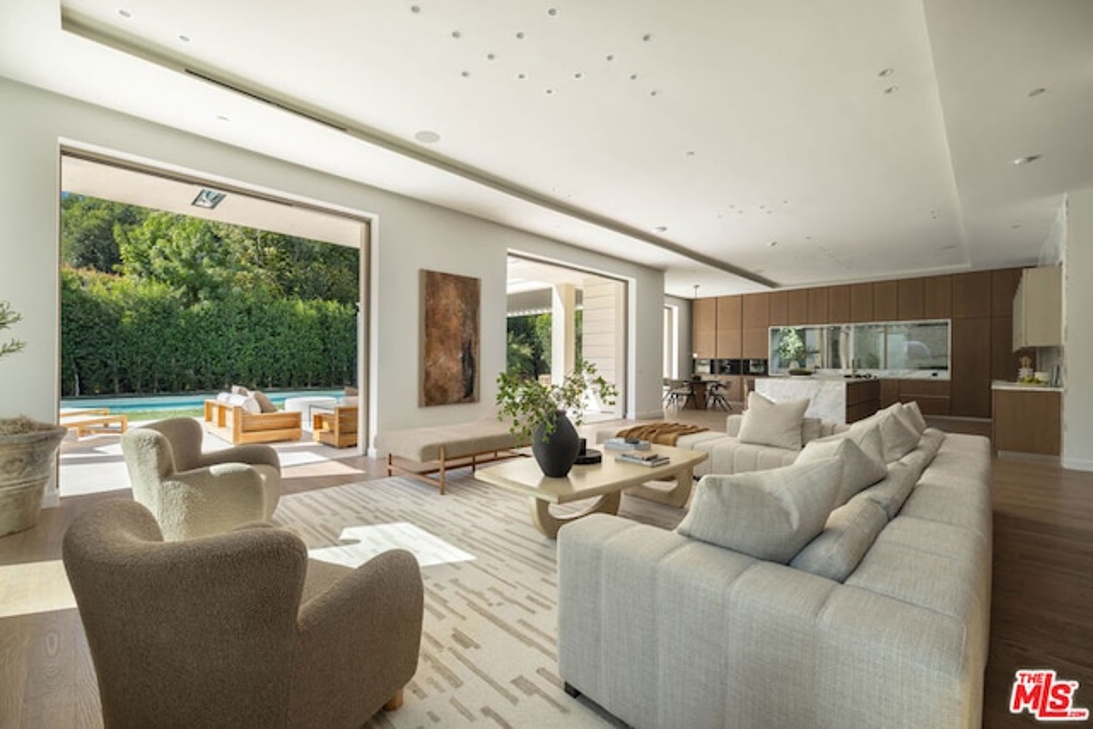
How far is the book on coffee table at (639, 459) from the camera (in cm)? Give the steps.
Opposite edges: (615, 457), (669, 461)
Physical size ~ 37.9 cm
Size in pixels = sqrt((669 - 615)**2 + (461 - 457)**2) = 54 px
Focal length ~ 490 px
Distance = focal length * physical size / size in pixels = 490 * 37.9 / 54 = 343.9 cm
